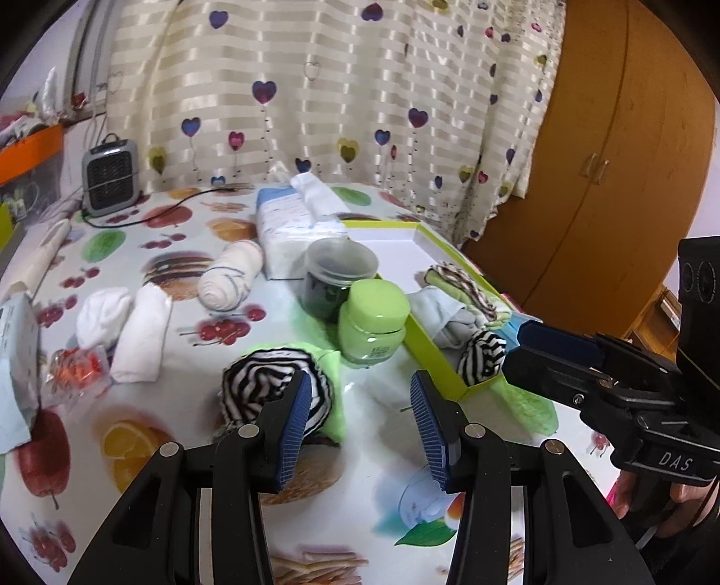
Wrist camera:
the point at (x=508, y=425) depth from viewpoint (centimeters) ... 22
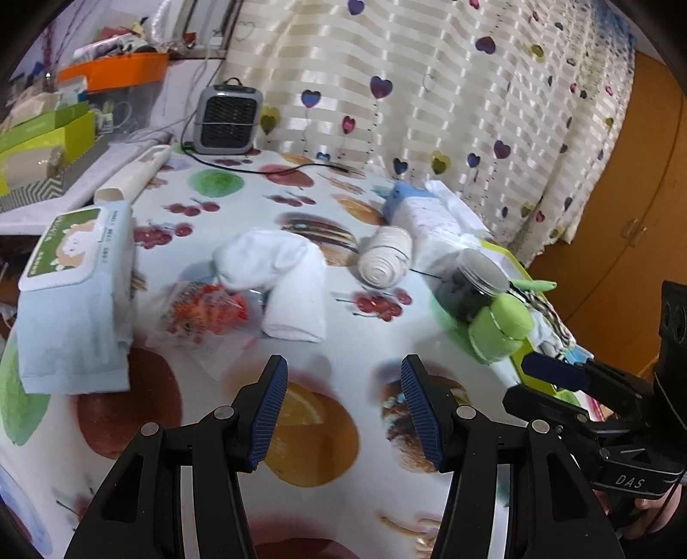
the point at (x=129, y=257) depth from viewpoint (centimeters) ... 16
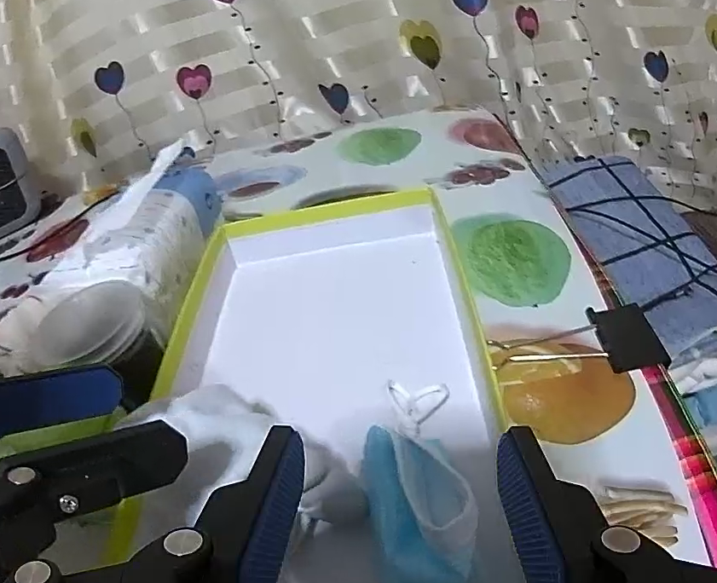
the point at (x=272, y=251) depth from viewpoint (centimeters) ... 37
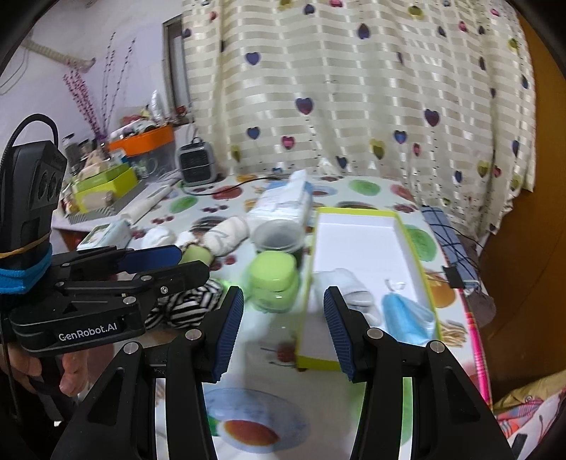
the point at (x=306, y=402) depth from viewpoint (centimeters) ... 16
